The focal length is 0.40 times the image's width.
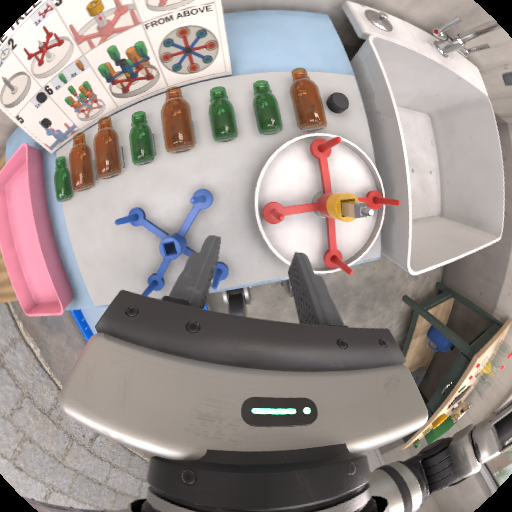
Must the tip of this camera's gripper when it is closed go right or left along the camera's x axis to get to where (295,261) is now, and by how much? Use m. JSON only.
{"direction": "right", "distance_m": 0.028}

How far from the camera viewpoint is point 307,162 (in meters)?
0.277

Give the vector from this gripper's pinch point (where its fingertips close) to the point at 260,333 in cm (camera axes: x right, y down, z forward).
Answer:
(0.1, 2.5, -9.2)

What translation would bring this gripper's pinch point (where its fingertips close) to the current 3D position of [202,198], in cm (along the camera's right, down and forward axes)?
(-7.5, -8.0, 11.6)

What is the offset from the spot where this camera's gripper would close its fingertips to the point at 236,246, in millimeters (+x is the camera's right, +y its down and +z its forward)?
(-31, -15, 172)

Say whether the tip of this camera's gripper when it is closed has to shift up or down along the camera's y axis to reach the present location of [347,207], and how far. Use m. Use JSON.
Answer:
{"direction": "up", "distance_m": 0.055}

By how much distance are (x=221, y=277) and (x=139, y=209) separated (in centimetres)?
17.9

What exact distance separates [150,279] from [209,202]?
17.2 cm

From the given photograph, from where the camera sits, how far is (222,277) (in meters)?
0.331

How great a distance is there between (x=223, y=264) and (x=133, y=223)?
17.0cm

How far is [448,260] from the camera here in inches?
12.09

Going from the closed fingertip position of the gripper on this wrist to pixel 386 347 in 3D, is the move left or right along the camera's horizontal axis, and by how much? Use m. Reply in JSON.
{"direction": "right", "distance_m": 0.051}

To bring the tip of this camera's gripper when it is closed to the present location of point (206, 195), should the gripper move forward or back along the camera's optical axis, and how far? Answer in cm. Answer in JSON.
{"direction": "forward", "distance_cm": 13.7}

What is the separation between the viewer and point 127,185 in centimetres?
28.1

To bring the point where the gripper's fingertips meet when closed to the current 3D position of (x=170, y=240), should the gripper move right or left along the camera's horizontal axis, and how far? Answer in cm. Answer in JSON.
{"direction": "left", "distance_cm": 12.6}

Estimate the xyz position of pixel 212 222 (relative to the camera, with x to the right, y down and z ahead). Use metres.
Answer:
(-0.068, -0.053, 0.311)

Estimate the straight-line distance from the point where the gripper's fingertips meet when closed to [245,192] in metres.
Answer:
0.177

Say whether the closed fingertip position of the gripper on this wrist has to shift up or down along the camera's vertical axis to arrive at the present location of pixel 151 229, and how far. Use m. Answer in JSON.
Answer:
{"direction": "up", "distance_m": 0.043}

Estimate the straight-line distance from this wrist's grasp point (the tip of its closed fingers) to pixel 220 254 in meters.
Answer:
0.184

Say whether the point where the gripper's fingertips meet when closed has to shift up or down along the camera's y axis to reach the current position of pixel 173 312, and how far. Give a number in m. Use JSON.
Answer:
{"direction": "down", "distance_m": 0.018}
